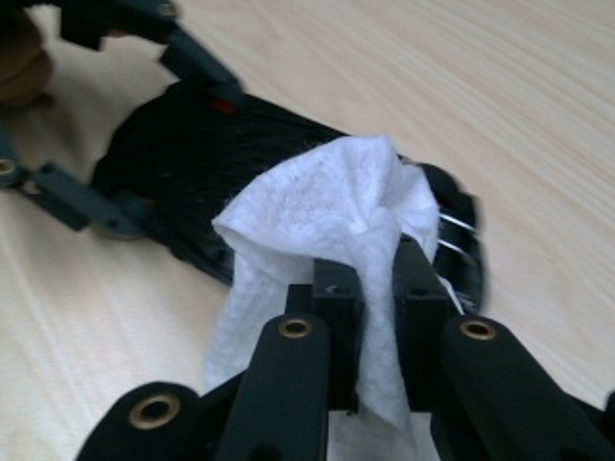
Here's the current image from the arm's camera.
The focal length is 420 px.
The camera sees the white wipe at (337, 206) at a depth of 88mm.
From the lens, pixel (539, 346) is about 143mm away.
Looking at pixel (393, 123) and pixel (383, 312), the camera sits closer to pixel (383, 312).
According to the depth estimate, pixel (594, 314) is 150mm from the camera.
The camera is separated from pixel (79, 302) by 155mm.
